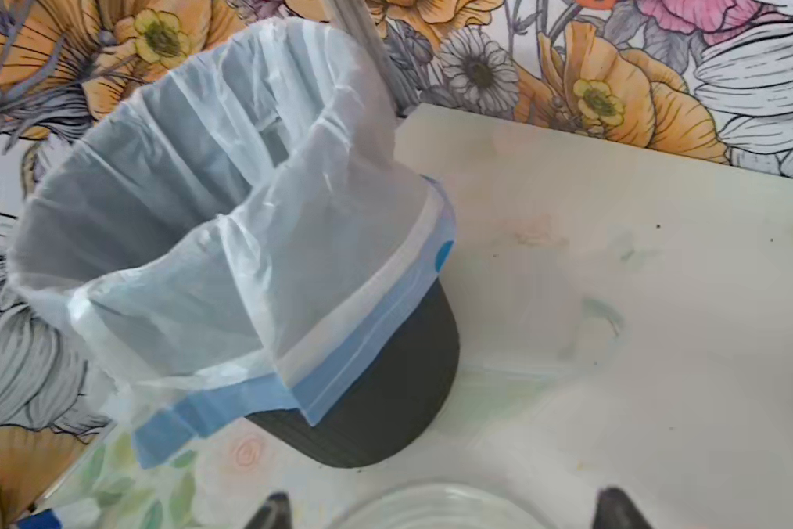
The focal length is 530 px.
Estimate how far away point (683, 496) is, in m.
0.351
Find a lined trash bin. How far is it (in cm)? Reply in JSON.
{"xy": [230, 246], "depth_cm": 24.0}
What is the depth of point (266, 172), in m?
0.442
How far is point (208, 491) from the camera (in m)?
0.480
